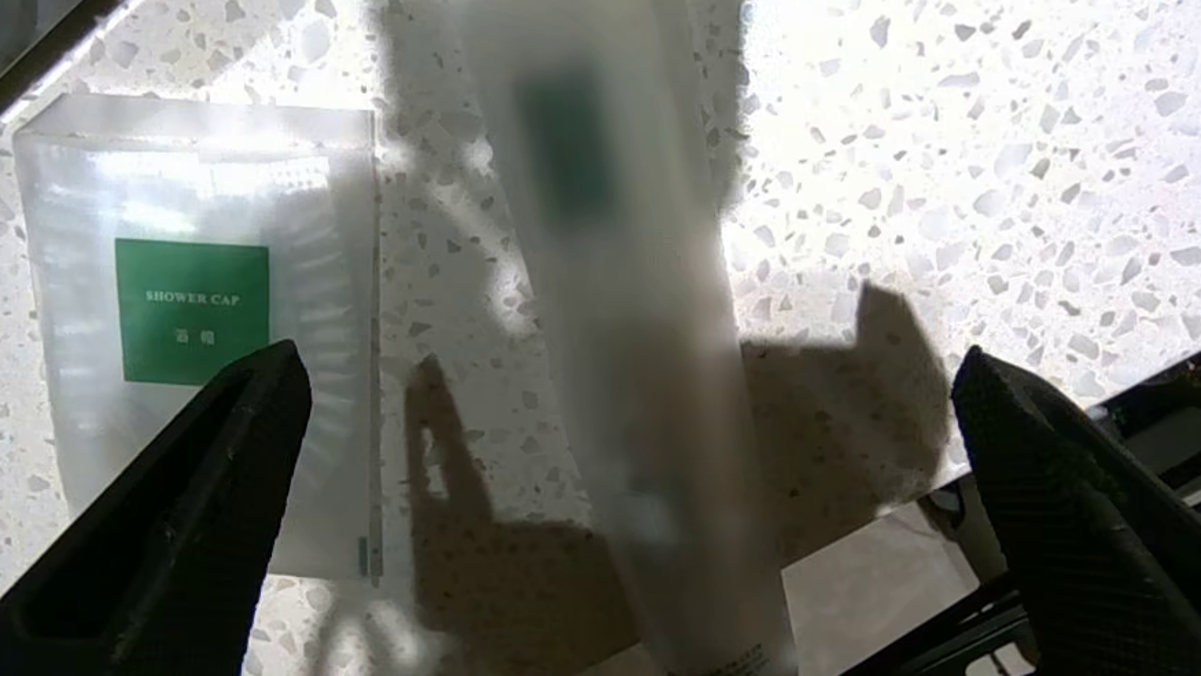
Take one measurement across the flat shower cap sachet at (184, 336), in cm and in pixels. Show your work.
True size ≈ 6.5 cm
Opposite edges: (42, 338), (372, 334)
Size in the image = √((372 - 42)² + (338 - 334)²) = 330 px
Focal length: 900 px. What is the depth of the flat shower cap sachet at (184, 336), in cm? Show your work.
Distance from the camera = focal length · true size / size in the image = 900 · 6.5 / 330 = 17.7 cm
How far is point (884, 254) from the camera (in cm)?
16.9
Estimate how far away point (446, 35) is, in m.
0.16
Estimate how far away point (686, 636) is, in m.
0.18
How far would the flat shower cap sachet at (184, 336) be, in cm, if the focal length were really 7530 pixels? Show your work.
Distance from the camera = focal length · true size / size in the image = 7530 · 6.5 / 330 = 148.3 cm
